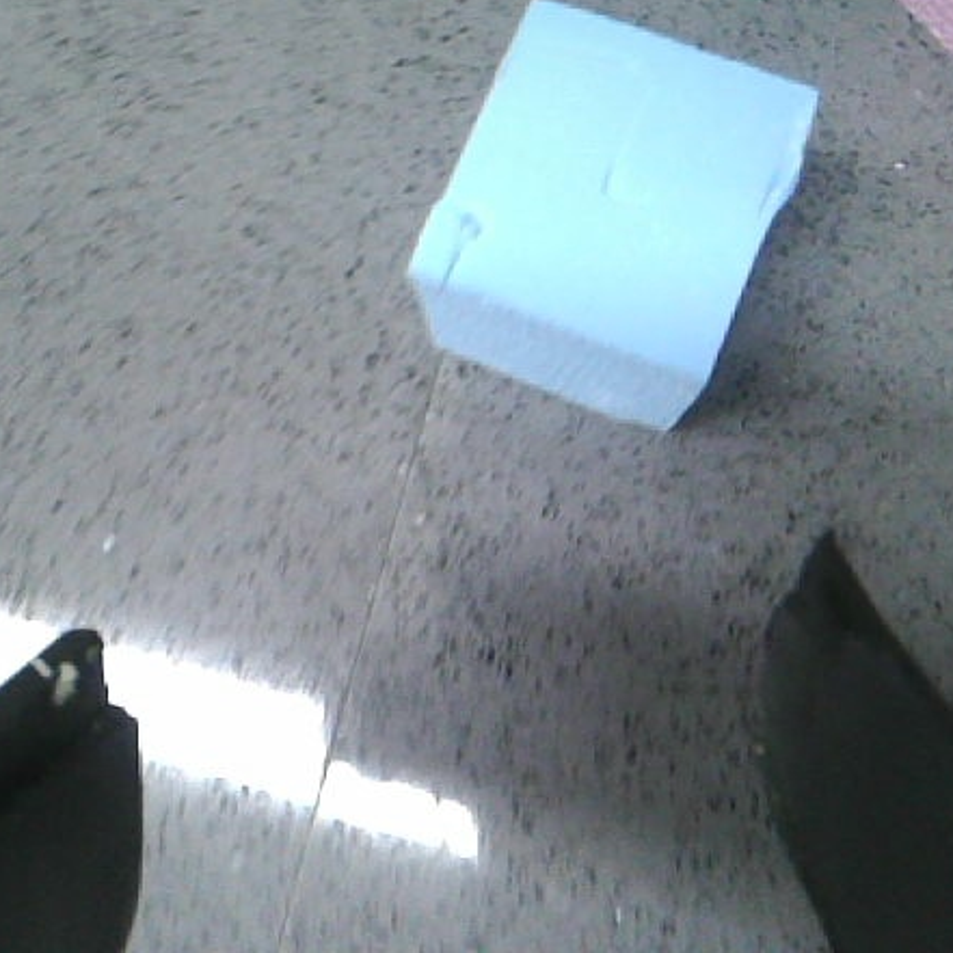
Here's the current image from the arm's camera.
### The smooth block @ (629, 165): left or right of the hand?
right

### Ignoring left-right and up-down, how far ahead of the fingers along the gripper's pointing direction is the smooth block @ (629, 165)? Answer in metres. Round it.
0.11m

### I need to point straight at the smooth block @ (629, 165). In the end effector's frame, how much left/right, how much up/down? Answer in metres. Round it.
right: 0.04m; up: 0.04m

